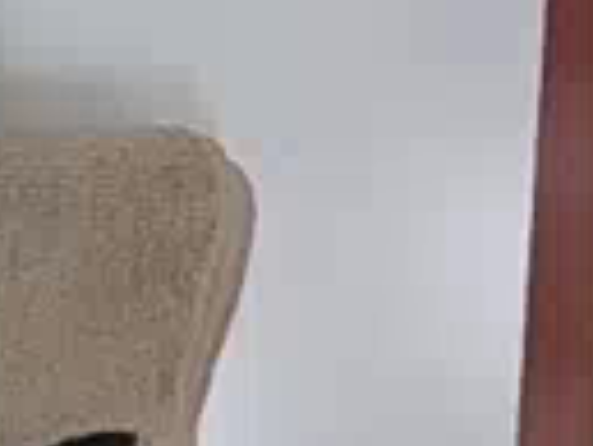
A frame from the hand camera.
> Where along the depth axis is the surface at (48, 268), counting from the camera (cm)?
Roughly 29.7 cm.
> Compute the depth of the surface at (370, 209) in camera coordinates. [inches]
I'd estimate 16.6 in.
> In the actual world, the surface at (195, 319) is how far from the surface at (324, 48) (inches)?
Around 4.4 in.
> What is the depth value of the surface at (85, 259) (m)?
Roughly 0.306 m from the viewpoint.
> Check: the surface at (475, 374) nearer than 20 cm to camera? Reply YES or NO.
NO.
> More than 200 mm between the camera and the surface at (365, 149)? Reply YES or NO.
YES.
